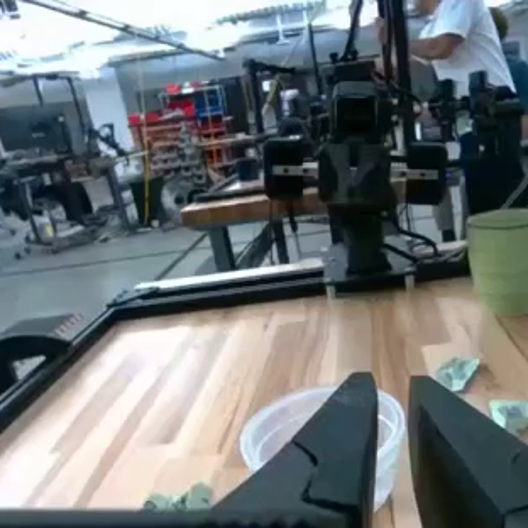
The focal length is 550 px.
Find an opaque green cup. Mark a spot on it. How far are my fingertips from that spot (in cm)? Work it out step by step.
Where the fingertips would meet: at (398, 405), depth: about 11.0 cm
Opaque green cup: at (506, 231), depth: about 56.5 cm
Forward = object depth - fingertip depth = 56.5 - 11.0 = 45.5 cm
Right of the fingertips: about 15.4 cm
Down from the fingertips: about -10.0 cm
Total distance = sqrt(forward^2 + right^2 + down^2) = sqrt(45.5^2 + 15.4^2 + (-10.0)^2) = 49.1 cm
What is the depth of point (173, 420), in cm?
50.1
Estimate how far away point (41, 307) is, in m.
3.333
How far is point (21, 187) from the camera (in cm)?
456.1
